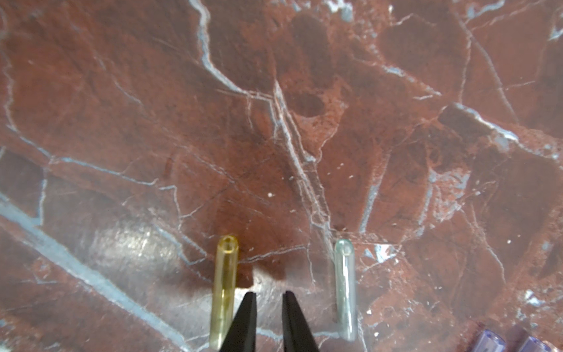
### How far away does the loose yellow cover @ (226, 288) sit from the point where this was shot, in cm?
9cm

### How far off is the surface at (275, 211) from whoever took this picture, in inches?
4in

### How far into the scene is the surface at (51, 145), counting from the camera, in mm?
74mm

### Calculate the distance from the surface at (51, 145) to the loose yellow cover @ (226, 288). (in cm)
8cm

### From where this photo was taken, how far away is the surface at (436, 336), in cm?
14cm

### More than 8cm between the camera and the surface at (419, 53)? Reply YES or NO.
YES

